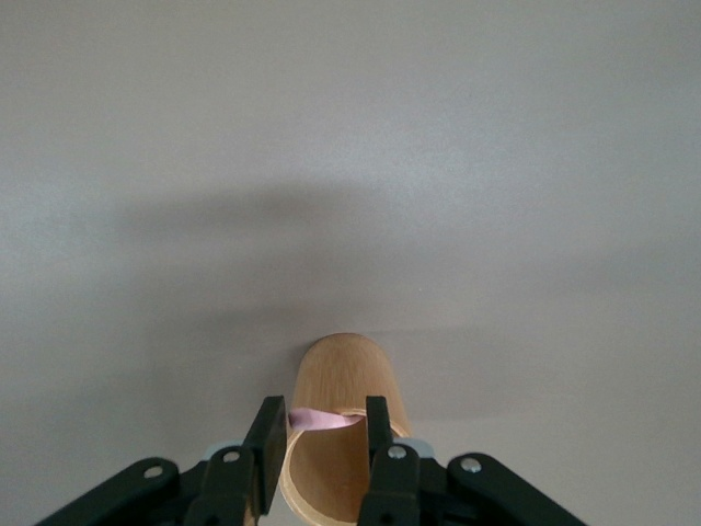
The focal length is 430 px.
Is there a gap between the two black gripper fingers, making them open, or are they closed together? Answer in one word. Open
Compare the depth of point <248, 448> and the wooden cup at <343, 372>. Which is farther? the wooden cup at <343, 372>
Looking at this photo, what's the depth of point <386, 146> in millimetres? 335 millimetres
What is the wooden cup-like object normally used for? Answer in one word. Drinking
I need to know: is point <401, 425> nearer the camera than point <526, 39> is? yes
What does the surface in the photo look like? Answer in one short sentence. It is a plain, smooth grey surface with soft shadows.
